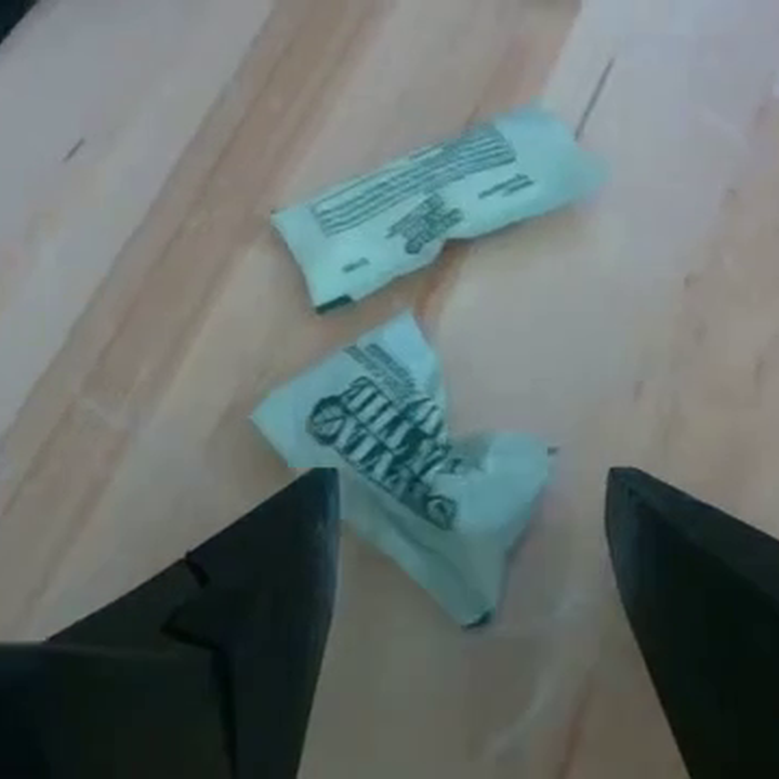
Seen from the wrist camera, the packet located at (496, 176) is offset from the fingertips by 4 mm to the right.
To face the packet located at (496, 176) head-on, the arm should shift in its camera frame up.
